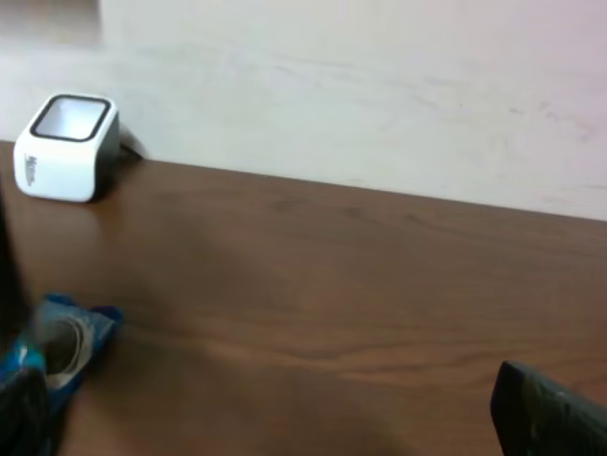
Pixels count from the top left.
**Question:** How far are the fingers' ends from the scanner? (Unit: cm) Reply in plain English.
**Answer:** It's 42.8 centimetres.

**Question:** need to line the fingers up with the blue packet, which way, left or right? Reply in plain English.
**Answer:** From what I can see, left.

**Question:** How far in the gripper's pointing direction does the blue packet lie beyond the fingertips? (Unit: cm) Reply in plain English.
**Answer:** That'd be 14.8 centimetres.

